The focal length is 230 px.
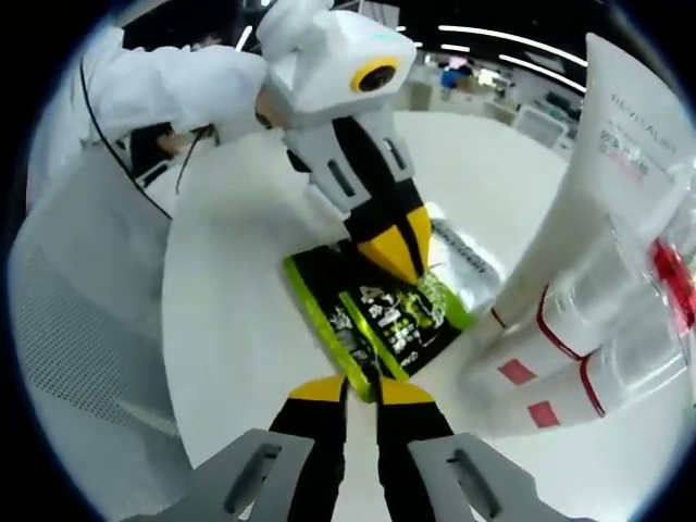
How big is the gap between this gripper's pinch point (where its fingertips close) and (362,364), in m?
0.01

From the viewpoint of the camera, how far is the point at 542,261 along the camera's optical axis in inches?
3.10

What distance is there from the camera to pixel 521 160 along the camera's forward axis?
1.333 feet

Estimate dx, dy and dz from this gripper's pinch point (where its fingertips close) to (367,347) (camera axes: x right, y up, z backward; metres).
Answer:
(-0.008, 0.007, -0.008)

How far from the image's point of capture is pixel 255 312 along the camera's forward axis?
0.15 metres

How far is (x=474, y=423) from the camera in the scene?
104mm

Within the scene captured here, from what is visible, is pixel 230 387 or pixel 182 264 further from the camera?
pixel 182 264

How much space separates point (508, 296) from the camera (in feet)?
0.34

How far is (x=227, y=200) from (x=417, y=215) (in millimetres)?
232

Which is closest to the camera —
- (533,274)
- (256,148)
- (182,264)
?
(533,274)

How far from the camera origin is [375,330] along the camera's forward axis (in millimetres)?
143

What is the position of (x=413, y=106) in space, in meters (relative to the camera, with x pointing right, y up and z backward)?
(0.720, 2.283, -2.543)

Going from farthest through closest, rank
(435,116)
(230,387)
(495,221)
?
(435,116) → (495,221) → (230,387)

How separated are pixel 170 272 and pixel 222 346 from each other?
116 mm

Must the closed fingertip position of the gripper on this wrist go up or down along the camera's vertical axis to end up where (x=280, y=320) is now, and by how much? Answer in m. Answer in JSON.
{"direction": "up", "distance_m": 0.020}

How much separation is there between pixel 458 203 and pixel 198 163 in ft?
1.59

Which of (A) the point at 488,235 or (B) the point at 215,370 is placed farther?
(A) the point at 488,235

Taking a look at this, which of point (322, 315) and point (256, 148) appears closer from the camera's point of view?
point (322, 315)

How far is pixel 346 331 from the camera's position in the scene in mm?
142

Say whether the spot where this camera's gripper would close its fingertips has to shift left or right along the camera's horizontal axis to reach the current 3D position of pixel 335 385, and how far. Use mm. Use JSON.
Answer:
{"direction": "left", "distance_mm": 24}

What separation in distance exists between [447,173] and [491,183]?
0.07 metres

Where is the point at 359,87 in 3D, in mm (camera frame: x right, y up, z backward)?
(-1, 92, -89)

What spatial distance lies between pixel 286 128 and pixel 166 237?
0.22 meters

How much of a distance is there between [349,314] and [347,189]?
80mm

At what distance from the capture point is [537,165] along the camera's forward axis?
408mm

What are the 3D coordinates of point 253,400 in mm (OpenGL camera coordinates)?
(-66, -80, -112)

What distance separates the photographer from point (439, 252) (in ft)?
0.61
